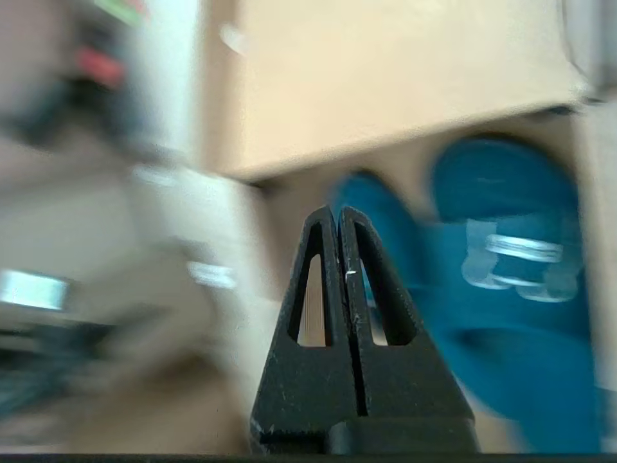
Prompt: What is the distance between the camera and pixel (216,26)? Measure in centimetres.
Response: 43.4

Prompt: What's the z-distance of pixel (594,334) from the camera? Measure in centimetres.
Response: 30.8

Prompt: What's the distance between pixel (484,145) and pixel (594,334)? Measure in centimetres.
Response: 16.2

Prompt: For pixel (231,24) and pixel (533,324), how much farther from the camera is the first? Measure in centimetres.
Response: 10.8

